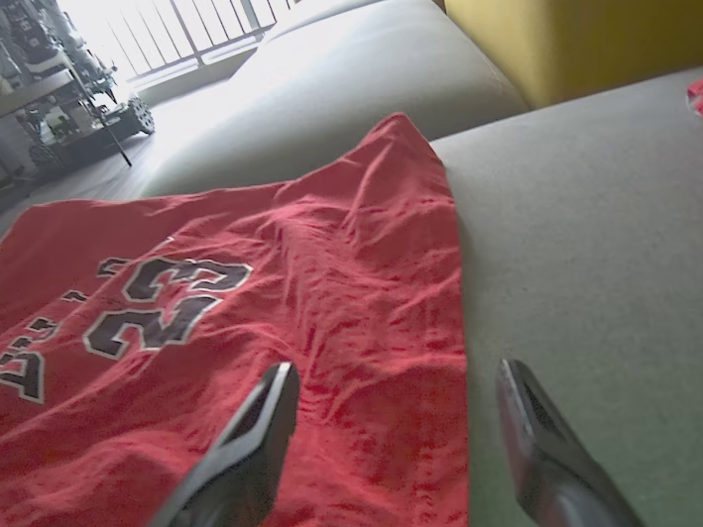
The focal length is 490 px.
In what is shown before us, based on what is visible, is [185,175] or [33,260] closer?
[33,260]

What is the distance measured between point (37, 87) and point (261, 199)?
2.011m

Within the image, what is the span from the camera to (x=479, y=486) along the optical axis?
0.156 meters

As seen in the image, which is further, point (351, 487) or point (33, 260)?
point (33, 260)

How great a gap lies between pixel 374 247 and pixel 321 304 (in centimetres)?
5.0

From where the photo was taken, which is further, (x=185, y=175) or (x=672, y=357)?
(x=185, y=175)

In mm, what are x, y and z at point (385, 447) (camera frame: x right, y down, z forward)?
(12, 64, 167)

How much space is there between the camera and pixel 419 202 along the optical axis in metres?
0.274

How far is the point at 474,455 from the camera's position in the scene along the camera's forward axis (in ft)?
0.539

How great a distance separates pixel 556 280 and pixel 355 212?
0.123 meters

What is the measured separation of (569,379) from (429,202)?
0.423ft

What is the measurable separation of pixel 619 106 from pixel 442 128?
0.262m

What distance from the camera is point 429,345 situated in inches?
7.98

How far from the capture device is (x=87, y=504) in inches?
7.53

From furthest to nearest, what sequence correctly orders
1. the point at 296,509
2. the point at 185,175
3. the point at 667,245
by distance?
the point at 185,175, the point at 667,245, the point at 296,509

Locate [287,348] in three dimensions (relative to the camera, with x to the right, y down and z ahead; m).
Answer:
(-0.029, 0.040, 0.229)

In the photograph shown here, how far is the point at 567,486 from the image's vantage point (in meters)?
0.071

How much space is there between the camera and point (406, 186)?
295 mm

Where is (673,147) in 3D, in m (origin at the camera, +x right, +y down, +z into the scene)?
(0.187, -0.068, 0.274)

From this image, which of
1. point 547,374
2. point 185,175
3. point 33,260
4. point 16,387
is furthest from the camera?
point 185,175

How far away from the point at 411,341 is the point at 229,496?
13.6cm

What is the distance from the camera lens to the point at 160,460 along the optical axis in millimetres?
196

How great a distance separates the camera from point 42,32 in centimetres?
243.9
